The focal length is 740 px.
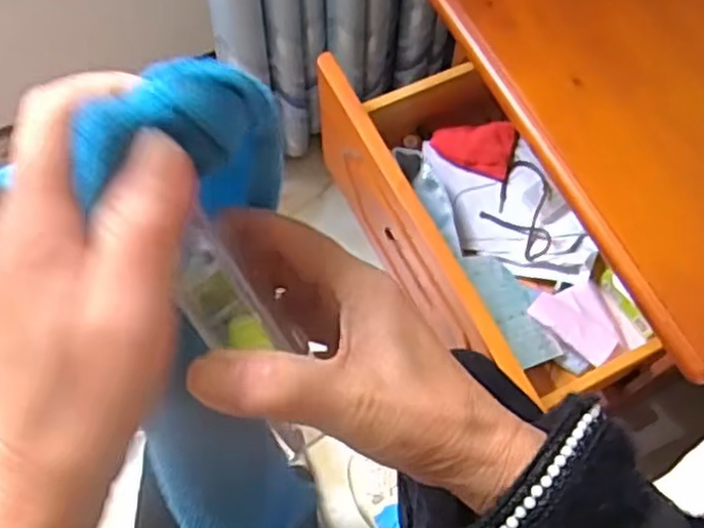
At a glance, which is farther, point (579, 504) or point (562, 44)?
point (562, 44)

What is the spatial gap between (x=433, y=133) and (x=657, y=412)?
113.8 cm

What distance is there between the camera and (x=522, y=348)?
76.5 cm

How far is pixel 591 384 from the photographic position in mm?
747

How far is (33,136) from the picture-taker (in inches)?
8.48

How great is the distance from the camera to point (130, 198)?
21.4 centimetres

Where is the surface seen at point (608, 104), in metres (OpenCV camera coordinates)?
(0.247, -0.154, 0.706)

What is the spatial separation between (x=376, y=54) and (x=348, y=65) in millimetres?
58

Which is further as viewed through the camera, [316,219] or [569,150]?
[316,219]

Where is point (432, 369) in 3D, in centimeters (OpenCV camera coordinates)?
(2.9, 3.8, 26.2)

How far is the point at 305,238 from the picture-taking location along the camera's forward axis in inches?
11.50

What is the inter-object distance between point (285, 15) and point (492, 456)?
0.854 metres

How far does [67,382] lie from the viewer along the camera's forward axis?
0.202 m

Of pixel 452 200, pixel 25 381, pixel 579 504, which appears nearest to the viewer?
pixel 25 381

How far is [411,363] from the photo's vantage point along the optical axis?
0.260 meters

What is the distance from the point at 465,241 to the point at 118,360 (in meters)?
0.688

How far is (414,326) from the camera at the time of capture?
271mm

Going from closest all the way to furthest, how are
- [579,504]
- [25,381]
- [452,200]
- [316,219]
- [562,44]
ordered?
1. [25,381]
2. [579,504]
3. [562,44]
4. [452,200]
5. [316,219]

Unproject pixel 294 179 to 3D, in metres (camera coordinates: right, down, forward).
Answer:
(-0.097, -0.143, 1.296)

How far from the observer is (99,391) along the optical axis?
0.205 metres

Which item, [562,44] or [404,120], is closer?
[562,44]

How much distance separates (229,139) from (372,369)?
0.089m

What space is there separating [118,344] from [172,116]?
0.066 meters
